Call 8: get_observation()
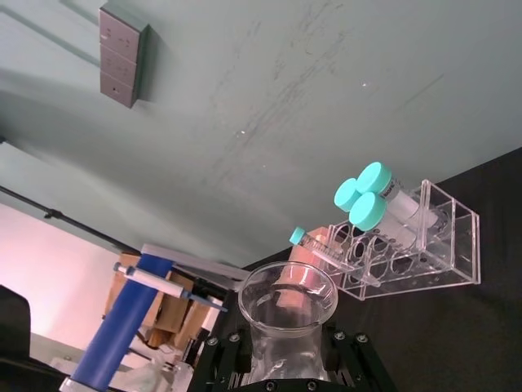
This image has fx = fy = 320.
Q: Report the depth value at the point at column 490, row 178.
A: 34 centimetres
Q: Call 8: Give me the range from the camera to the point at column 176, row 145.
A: 104 centimetres
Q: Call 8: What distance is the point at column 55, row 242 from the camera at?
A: 151 centimetres
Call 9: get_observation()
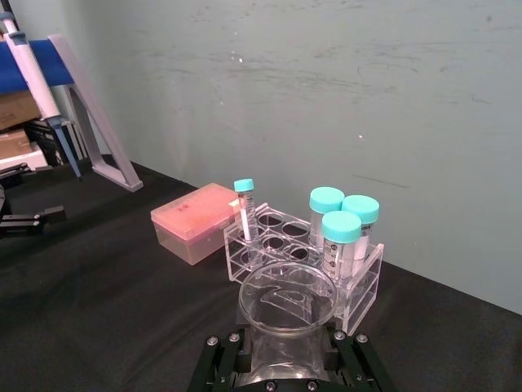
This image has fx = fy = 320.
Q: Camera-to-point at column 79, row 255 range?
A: 46 centimetres
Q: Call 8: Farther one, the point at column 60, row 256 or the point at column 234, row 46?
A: The point at column 60, row 256
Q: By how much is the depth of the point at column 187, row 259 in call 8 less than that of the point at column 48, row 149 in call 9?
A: 97 centimetres
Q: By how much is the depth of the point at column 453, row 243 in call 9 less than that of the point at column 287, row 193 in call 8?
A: 42 centimetres
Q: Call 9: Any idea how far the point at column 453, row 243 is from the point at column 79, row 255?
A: 66 centimetres
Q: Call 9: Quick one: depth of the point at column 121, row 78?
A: 116 centimetres
